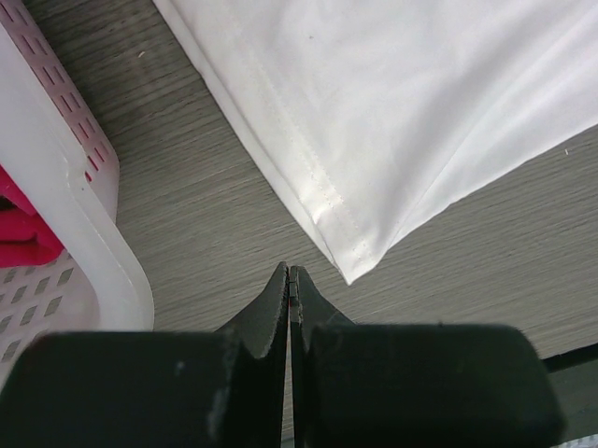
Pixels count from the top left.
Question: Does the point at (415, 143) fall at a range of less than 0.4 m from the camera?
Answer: yes

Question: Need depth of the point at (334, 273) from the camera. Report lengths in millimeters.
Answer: The point at (334, 273) appears at a camera distance of 229 mm.

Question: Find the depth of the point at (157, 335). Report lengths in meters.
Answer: The point at (157, 335) lies at roughly 0.034 m from the camera.

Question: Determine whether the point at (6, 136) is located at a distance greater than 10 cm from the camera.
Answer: no

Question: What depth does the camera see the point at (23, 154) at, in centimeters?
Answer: The camera is separated from the point at (23, 154) by 7.5 cm.

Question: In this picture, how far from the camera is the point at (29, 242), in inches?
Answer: The point at (29, 242) appears at a camera distance of 5.6 in.

